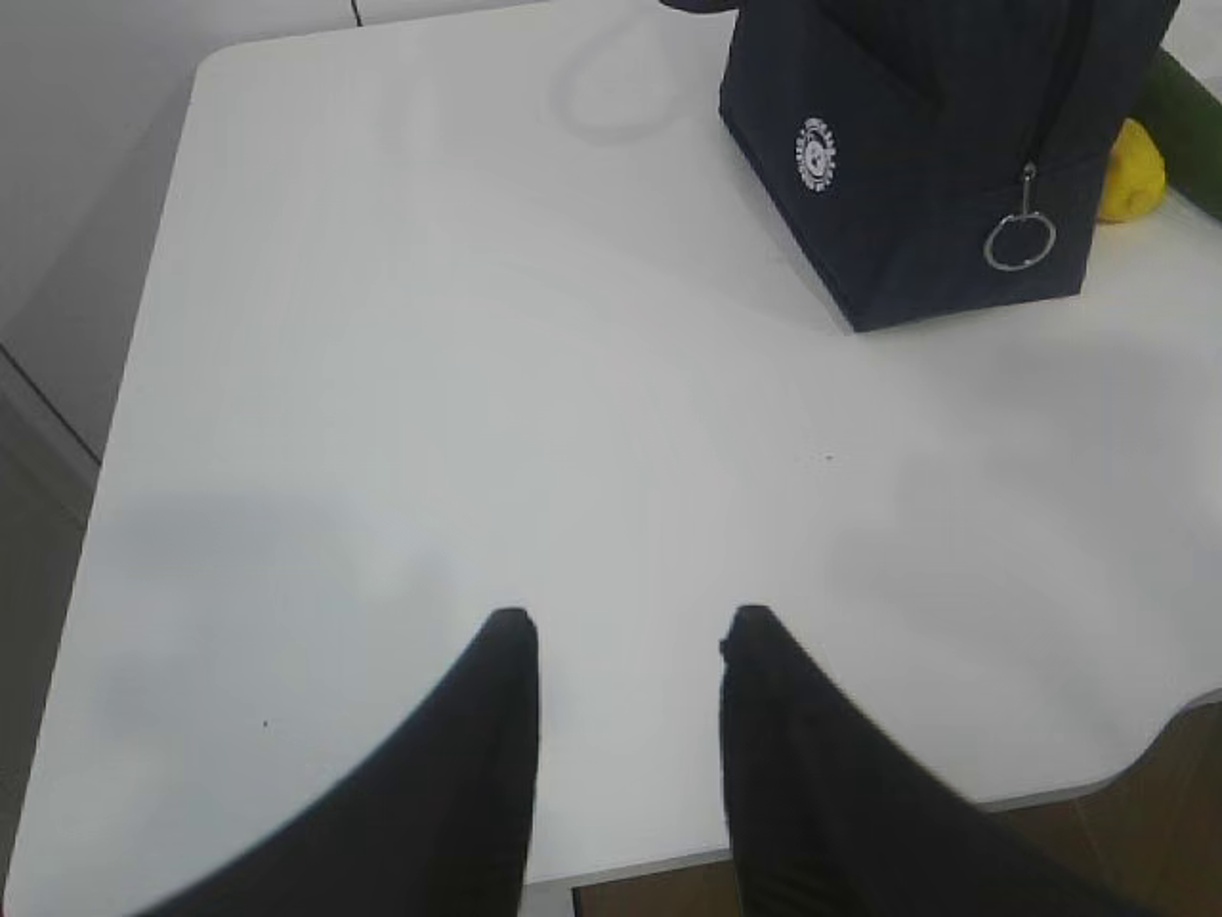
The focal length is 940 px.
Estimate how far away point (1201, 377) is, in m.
0.386
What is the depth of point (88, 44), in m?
0.559
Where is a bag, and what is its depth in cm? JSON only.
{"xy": [927, 138], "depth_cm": 35.1}
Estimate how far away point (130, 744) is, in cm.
31.7
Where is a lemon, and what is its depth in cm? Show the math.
Location: (1135, 186)
Opposite edges: (1127, 220), (1147, 133)
Apparent size = sqrt((1147 - 1127)^2 + (220 - 133)^2) = 89 px
True size ≈ 3.9 cm
Distance = focal length * true size / apparent size = 940 * 3.9 / 89 = 41.2 cm
